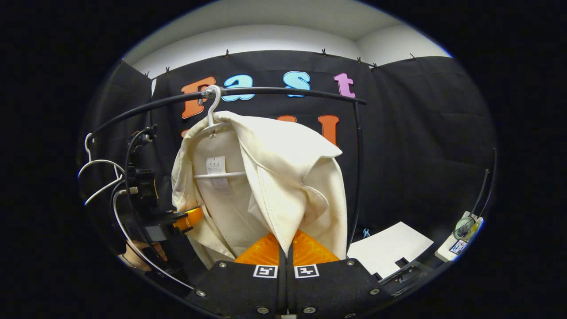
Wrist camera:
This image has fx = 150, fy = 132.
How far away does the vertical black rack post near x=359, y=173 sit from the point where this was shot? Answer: 43.0 cm
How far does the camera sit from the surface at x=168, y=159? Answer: 84.2 cm
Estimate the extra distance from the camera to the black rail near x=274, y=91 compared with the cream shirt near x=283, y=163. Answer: 13.5 cm
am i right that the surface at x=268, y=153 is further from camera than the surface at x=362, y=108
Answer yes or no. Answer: No
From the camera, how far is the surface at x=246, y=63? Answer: 78.7 cm
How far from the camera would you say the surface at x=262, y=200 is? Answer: 13.0 cm
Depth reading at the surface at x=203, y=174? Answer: 26.2 cm
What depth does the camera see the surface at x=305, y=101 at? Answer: 89.5 cm
